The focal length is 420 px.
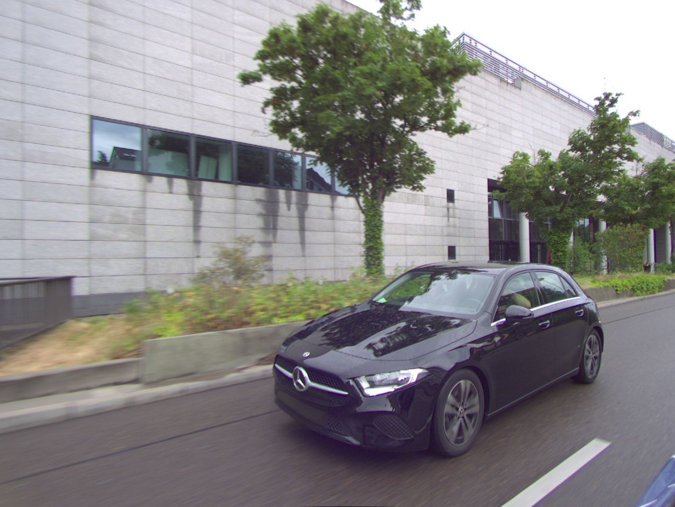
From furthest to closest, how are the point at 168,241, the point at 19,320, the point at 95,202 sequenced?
the point at 168,241, the point at 95,202, the point at 19,320

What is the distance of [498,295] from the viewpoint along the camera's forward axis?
12.8 feet

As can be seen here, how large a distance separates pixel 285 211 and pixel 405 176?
580 centimetres

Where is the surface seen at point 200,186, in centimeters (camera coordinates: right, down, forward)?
(-466, -220, 1436)

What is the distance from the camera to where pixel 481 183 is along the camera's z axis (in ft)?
81.4

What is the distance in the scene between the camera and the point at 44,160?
11.8m

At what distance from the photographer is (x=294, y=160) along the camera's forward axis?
688 inches

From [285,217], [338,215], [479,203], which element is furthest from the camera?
[479,203]

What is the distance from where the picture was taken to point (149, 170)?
45.6 ft

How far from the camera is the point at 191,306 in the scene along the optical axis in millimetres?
5411

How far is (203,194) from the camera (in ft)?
47.2

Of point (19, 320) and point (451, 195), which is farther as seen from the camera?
point (451, 195)

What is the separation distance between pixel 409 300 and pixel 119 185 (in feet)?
37.0

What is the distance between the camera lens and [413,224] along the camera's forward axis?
68.8 ft

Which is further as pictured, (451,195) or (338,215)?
(451,195)

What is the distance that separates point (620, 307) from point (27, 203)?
16.5 meters

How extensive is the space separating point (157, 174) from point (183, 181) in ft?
2.70

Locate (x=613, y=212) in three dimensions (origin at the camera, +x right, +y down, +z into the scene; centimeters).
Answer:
(1908, -270, 2836)

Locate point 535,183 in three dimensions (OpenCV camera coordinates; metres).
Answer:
(9.14, -3.11, 19.01)

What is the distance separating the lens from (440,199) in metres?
22.4

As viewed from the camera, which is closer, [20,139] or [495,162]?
[20,139]

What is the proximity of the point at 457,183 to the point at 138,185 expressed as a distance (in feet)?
54.5

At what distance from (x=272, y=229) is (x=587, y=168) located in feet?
48.1
